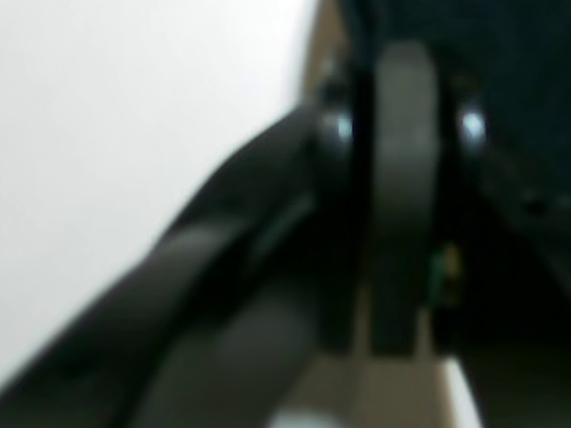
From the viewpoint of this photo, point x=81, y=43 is 140 millimetres away.
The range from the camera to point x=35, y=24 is 141 millimetres.
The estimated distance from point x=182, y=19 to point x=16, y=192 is 43 millimetres.
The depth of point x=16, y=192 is 137 millimetres.
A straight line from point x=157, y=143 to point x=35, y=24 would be 33 millimetres long.
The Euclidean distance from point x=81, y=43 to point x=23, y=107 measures 15 millimetres.
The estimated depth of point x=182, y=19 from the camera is 140 millimetres.
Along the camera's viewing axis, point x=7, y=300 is 135 millimetres out.
